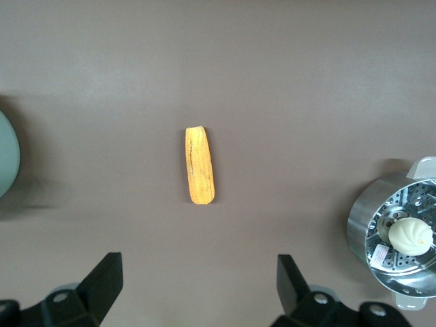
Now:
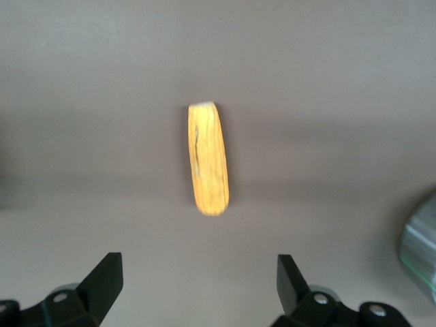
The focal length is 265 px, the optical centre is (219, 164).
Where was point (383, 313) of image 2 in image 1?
on the gripper
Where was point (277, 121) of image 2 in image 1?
[246, 139]
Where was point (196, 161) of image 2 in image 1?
[190, 165]
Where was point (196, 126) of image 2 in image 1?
[190, 140]
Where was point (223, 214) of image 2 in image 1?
[211, 210]
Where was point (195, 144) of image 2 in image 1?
[190, 153]
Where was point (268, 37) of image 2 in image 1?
[237, 85]
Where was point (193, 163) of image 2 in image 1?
[188, 166]
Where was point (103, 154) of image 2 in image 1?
[125, 164]
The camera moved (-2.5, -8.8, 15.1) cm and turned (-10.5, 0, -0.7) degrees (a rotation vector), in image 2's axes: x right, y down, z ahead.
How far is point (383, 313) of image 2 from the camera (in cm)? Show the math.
Same point in image 1: it moves with the camera, so can't triangulate
Depth by eye ≈ 9.2 cm
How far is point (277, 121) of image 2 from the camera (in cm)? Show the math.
Same point in image 1: (246, 139)
Lens distortion: small
With the camera's turn undone = (246, 139) rotated by (10.5, 0, 0.7) degrees = (248, 89)
Disparity in y = 89 - 121 = -32 px
Pixels from centre = 89 - 164 = -75 px
Depth = (focal length × move down - pixels from centre × move ahead) / disparity = (265 × (-8.8) - (-75) × 15.1) / (-32) = (-2332 - (-1132.5)) / (-32) = -1199.5 / (-32) = 37.5 cm
